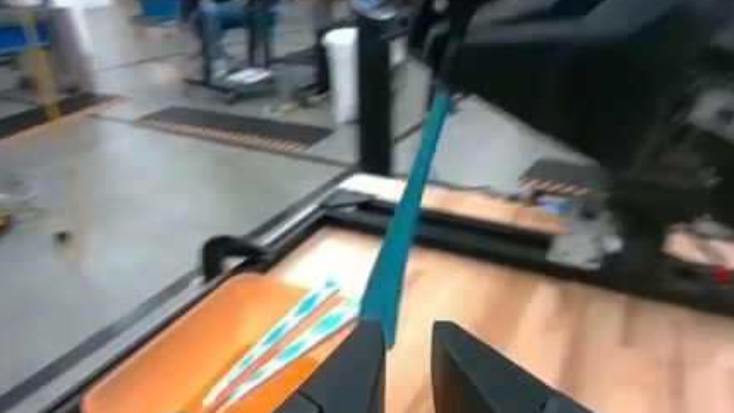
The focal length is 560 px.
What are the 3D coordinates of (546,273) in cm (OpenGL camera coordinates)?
(19.7, -7.4, -61.2)

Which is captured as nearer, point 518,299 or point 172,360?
point 172,360

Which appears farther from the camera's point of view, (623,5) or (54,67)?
(54,67)

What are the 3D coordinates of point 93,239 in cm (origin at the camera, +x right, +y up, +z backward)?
(-124.2, -14.9, -248.8)

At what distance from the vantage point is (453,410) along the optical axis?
86 mm

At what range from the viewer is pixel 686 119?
0.600ft

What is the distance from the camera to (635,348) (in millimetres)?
499

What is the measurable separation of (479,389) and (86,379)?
0.436m

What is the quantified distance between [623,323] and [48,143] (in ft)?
12.761

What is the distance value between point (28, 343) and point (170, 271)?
1.920ft

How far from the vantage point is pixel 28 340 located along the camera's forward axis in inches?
72.24

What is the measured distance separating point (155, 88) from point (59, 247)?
276.9cm

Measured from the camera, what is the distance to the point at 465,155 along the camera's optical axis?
3361 millimetres

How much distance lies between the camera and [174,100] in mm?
4539

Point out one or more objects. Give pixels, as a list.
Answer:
- teal-handled spoon [403, 215]

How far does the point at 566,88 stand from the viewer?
0.570 feet

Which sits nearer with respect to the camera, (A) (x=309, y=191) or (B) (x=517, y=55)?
(B) (x=517, y=55)

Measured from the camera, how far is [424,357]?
1.589 feet
